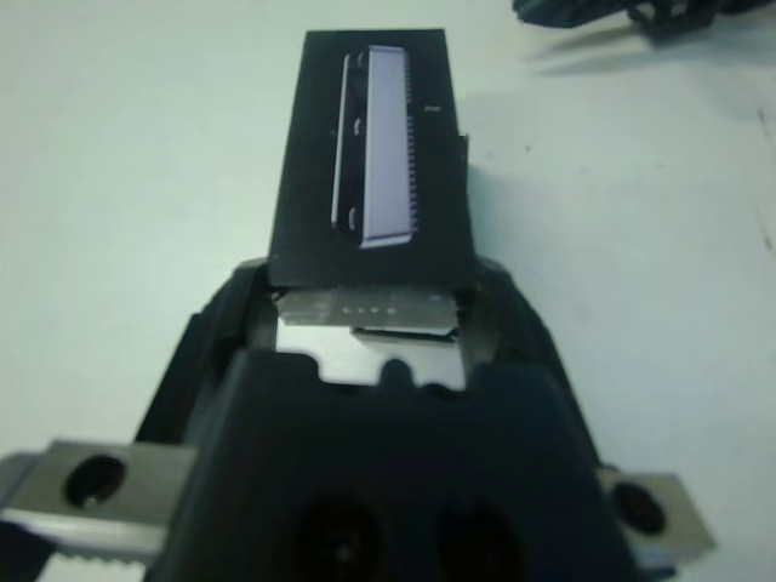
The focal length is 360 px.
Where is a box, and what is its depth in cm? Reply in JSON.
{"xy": [372, 243], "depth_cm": 9.9}
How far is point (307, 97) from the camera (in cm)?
12.4
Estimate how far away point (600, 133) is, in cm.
18.8
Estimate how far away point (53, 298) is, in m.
0.226
